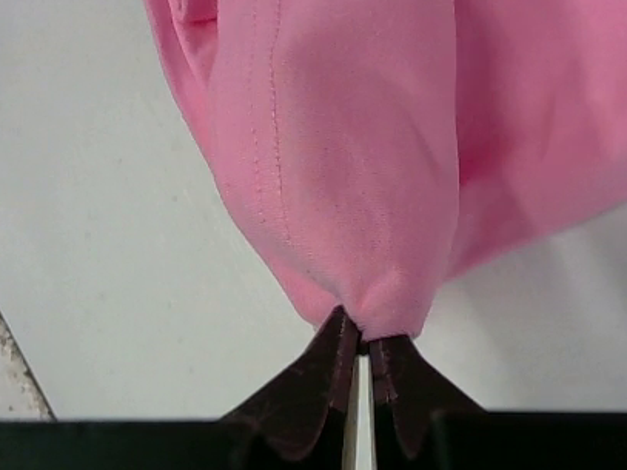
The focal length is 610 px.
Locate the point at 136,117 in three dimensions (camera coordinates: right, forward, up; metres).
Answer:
(-0.086, 0.305, 0.057)

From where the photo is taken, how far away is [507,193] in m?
0.202

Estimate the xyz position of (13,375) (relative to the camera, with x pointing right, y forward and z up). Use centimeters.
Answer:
(-20.5, 43.0, -9.6)

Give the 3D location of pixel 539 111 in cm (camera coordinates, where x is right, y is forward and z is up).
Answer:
(7.4, 19.3, 4.0)

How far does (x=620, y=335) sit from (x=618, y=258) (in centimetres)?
2.8

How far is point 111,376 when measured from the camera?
0.370 m

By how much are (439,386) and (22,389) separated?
408 millimetres

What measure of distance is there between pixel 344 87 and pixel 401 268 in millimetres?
41

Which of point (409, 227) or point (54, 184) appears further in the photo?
point (54, 184)

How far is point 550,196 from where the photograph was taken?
19.8 centimetres

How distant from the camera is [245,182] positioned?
0.135 m

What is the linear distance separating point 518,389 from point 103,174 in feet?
0.761

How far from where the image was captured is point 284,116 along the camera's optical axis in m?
0.128

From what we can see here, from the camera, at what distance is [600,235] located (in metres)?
0.198

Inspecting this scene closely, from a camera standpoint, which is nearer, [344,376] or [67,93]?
[344,376]

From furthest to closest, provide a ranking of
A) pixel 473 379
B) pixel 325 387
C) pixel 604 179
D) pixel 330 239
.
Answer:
pixel 473 379, pixel 604 179, pixel 330 239, pixel 325 387

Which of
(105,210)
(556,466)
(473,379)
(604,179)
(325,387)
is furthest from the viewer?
(105,210)

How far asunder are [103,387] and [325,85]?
1.004 feet

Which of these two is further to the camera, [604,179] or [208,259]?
[208,259]

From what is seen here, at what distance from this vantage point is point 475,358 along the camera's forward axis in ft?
0.772

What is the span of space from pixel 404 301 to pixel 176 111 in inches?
7.87

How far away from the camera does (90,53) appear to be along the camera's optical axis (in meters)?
0.311

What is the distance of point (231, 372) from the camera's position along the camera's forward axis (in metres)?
0.312
